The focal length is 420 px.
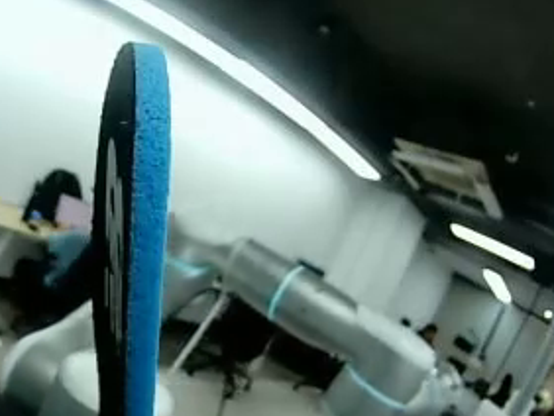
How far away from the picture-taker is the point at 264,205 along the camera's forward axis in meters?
4.267

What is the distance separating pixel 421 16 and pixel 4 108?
3066 mm

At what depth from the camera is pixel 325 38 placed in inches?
144.29

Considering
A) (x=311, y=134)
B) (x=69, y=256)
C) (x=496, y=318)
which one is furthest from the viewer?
(x=496, y=318)

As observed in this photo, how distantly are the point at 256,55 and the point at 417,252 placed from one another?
417.4 centimetres

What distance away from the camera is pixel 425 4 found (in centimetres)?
260.4

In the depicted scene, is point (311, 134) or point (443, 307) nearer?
point (311, 134)

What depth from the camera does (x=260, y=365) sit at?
13.677 feet

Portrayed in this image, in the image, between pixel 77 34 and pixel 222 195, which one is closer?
pixel 77 34

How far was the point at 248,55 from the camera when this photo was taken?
3146 millimetres

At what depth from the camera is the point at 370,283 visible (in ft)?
16.326

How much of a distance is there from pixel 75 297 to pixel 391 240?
386.9 cm

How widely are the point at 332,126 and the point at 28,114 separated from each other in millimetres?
2666

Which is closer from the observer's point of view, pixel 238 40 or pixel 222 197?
pixel 238 40

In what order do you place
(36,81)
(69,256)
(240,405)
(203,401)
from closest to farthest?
(69,256) < (36,81) < (203,401) < (240,405)

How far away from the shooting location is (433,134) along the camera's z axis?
154.36 inches

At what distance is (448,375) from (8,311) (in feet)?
9.417

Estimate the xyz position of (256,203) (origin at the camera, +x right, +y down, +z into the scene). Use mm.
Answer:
(-206, -48, 4192)

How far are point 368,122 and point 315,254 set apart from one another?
1.650m

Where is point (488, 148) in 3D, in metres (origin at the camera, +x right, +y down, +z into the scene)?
(2.008, -0.601, 3.500)

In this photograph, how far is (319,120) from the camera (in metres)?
3.816

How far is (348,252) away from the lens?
5196mm

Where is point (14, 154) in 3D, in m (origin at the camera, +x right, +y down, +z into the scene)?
(-1.803, -0.442, 2.495)
